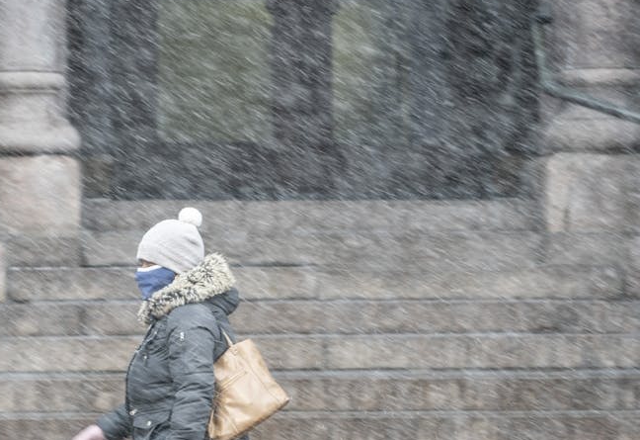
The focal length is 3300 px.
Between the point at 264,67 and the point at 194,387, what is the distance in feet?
41.5

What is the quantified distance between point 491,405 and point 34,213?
4.33m

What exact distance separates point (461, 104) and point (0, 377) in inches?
284

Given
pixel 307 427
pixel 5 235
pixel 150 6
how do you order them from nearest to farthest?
pixel 307 427 → pixel 5 235 → pixel 150 6

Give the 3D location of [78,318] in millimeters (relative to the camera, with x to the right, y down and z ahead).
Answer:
(-1313, 537, 17908)

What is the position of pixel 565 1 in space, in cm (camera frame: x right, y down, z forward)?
(155, -138, 2095)

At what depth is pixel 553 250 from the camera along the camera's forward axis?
19.9 m

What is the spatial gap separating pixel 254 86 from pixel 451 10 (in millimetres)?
1504

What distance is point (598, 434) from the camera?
1605 centimetres

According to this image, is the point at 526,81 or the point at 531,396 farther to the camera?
the point at 526,81

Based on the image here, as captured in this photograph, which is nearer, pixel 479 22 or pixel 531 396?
pixel 531 396

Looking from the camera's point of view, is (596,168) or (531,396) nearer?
(531,396)

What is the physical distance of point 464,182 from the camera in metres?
23.0

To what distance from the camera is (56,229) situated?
65.1 feet

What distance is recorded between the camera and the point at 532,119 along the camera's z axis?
74.7 ft

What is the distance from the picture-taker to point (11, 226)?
19.9 metres

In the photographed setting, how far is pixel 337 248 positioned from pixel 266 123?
11.1 ft

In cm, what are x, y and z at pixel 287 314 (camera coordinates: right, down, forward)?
(-17, 51, 1792)

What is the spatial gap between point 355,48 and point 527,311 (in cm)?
596

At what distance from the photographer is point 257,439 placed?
16.0 metres

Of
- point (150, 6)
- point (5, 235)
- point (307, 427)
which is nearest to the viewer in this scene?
point (307, 427)

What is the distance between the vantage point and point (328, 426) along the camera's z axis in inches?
632

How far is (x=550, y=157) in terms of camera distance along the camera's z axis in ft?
67.0
